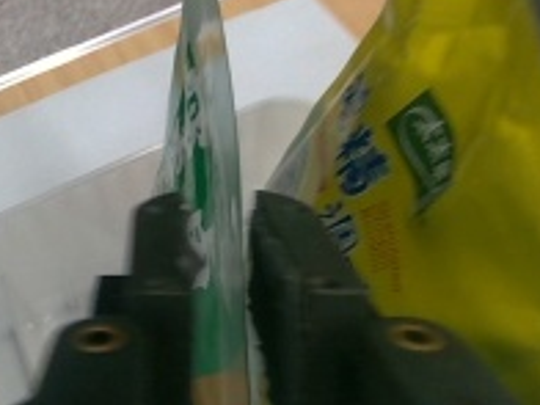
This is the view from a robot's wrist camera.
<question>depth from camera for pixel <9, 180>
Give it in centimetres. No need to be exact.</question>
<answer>Pixel <9, 180> sits about 36 centimetres away.</answer>
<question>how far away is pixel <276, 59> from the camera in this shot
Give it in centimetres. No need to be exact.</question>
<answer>Depth: 43 centimetres.</answer>
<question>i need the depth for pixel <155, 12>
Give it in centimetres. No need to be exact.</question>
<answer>The depth is 133 centimetres.</answer>
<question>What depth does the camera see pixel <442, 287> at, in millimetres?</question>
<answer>It's about 166 millimetres away.</answer>
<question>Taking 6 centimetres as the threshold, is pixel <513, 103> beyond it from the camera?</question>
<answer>yes</answer>
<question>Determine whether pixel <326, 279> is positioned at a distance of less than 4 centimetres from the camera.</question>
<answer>no</answer>
